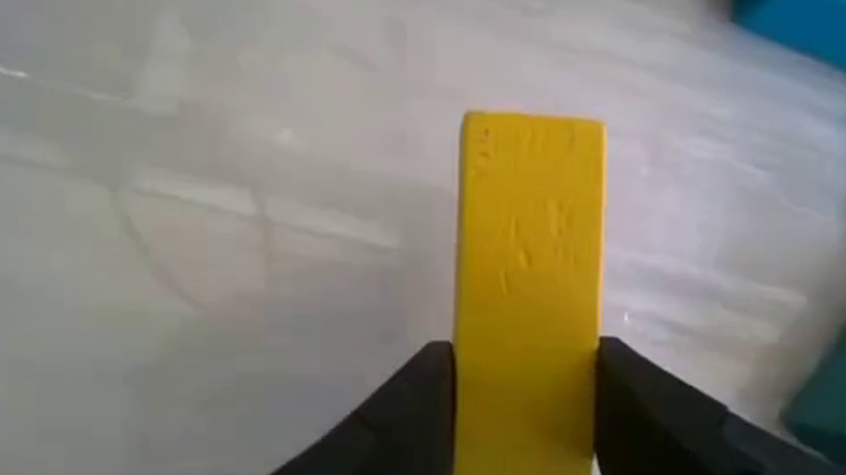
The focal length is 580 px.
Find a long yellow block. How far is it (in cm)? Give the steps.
Location: (529, 322)
Endpoints: (454, 332), (598, 336)
Apparent size = √((598 − 454)² + (336 − 332)²) = 144 px
Real size ≈ 2.5 cm
Distance = focal length × real size ÷ apparent size = 580 × 2.5 ÷ 144 = 10.1 cm
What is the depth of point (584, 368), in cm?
10.0
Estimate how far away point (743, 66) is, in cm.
17.6
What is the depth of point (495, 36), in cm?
16.0
